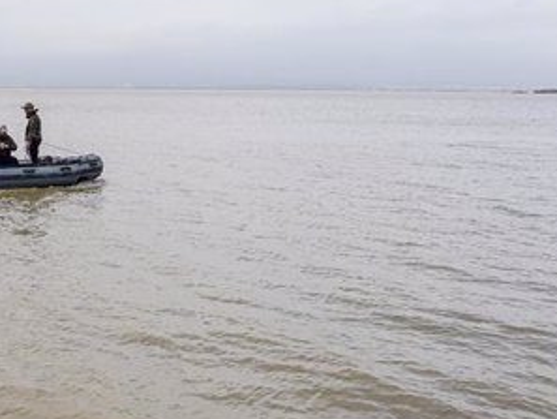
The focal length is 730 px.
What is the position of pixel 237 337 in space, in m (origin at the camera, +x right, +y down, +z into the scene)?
(-0.52, 1.61, 9.07)

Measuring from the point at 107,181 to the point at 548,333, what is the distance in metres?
17.3

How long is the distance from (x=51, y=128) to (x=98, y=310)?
50.2m

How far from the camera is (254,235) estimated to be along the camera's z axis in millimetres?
15450

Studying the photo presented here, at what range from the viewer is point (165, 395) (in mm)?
7306

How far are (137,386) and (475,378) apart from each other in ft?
11.9

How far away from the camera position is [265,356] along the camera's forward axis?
27.8 feet

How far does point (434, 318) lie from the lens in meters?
10.2

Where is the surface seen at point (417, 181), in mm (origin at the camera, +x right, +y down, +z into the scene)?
(4523, -855, 25822)

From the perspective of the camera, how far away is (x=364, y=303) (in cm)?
1072

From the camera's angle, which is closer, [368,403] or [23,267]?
[368,403]

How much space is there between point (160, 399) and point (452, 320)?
4.57 metres

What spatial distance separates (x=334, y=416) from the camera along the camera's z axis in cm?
702

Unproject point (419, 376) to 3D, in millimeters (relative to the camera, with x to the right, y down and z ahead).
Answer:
(1490, 1817, 8061)

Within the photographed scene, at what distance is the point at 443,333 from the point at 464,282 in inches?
106

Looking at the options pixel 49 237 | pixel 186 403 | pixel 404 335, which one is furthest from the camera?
pixel 49 237

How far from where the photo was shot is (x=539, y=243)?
15.6 m

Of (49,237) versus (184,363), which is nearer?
(184,363)

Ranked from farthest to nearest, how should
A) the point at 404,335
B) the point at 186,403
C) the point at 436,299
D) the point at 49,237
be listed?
the point at 49,237 > the point at 436,299 > the point at 404,335 > the point at 186,403

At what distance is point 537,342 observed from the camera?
9.39 metres

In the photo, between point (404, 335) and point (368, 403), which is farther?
point (404, 335)

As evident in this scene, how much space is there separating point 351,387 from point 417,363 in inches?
44.2

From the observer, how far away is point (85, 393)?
7211mm
